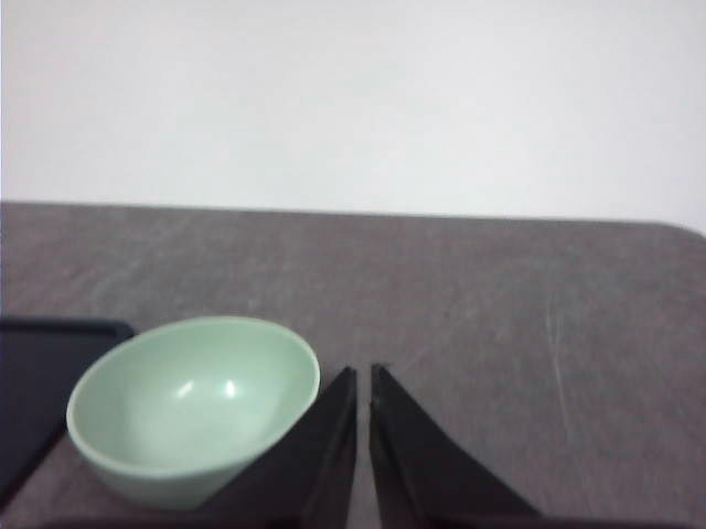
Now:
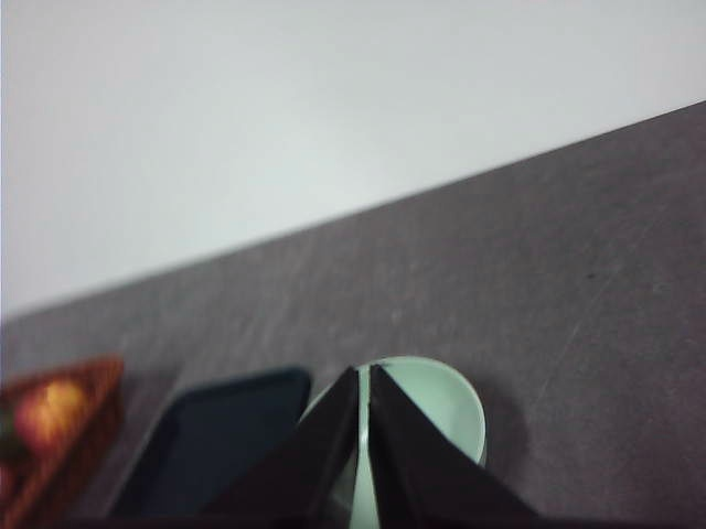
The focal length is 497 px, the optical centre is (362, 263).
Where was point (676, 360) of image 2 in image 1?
[503, 395]
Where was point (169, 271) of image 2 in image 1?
[7, 205]
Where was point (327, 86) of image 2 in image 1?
[257, 77]
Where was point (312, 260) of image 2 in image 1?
[181, 237]
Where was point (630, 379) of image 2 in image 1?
[459, 401]
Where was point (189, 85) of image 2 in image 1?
[115, 18]
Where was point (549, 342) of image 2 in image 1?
[396, 356]
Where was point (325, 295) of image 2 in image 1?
[183, 269]
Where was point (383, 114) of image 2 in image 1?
[302, 125]
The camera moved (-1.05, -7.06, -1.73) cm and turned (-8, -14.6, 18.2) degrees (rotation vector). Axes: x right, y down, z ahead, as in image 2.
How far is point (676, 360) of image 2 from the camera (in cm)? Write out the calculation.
Same point in image 1: (503, 395)
Lens distortion: small
Corrected for the turn = (503, 395) rotated by (8, 14.6, -18.2) degrees = (675, 259)
Disparity in y = 259 − 360 = -101 px
Pixels from centre = 259 − 263 = -4 px
Depth = (focal length × move down − pixels from centre × move ahead) / disparity = (497 × (-7.06) − (-4) × (-1.73)) / (-101) = (-3508.82 − 6.92) / (-101) = -3515.74 / (-101) = 34.8 cm
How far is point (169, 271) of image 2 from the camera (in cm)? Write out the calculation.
Same point in image 1: (7, 205)
Lens distortion: small
Corrected for the turn = (7, 205) rotated by (8, 14.6, -18.2) degrees = (158, 229)
Disparity in y = 229 − 271 = -42 px
Pixels from centre = 229 − 263 = -34 px
Depth = (focal length × move down − pixels from centre × move ahead) / disparity = (497 × (-7.06) − (-34) × (-1.73)) / (-42) = (-3508.82 − 58.82) / (-42) = -3567.64 / (-42) = 84.9 cm
